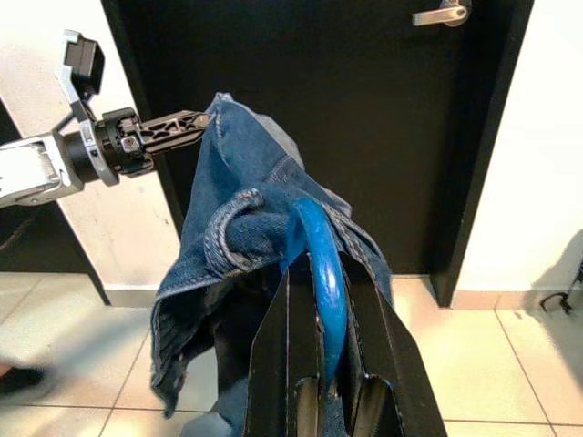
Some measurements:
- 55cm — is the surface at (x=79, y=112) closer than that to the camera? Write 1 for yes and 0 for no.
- 1
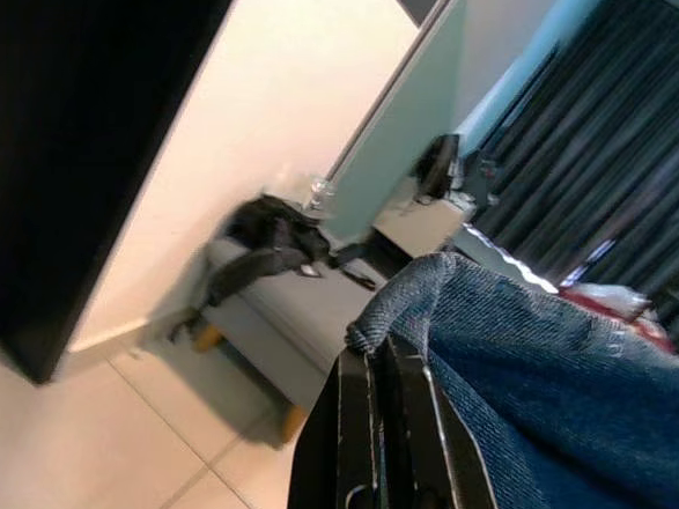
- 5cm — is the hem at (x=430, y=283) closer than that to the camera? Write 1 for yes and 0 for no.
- 0
